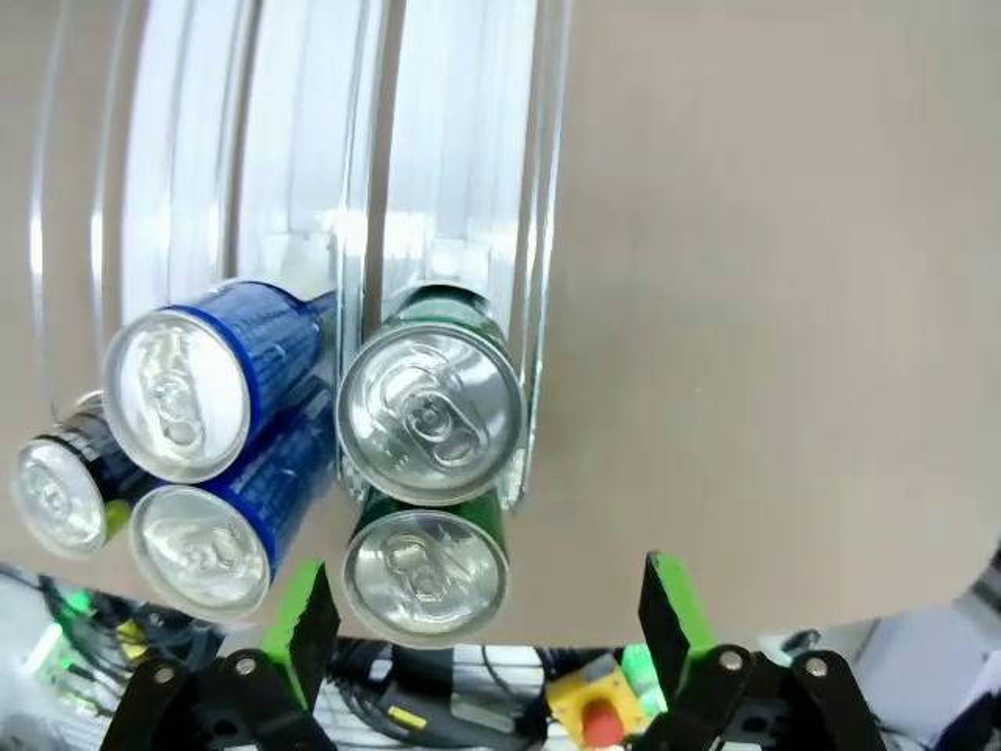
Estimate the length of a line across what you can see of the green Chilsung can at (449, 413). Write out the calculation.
Physical span ≈ 5.0 cm
Edges: (371, 339), (505, 466)
Span in pixels = √((505 - 371)² + (466 - 339)²) = 185 px
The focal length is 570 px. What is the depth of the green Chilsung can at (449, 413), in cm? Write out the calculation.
Distance from the camera = focal length · physical span / span in pixels = 570 · 5.0 / 185 = 15.4 cm
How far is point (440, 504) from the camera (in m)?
0.158
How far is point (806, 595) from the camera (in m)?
0.356
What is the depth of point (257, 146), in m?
0.251
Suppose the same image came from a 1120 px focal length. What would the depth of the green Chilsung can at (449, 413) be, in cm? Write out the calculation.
Distance from the camera = focal length · physical span / span in pixels = 1120 · 5.0 / 185 = 30.3 cm
